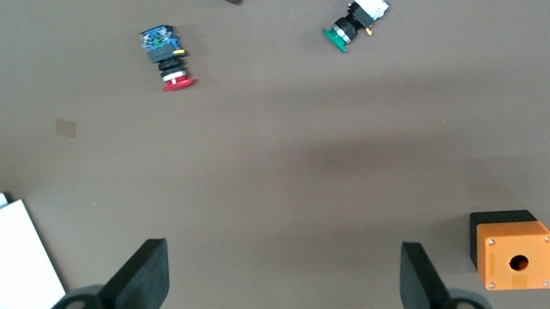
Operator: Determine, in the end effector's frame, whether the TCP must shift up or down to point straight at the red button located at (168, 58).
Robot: up
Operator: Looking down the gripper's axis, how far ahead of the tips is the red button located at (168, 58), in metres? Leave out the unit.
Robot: 0.339
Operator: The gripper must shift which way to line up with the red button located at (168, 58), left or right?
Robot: left
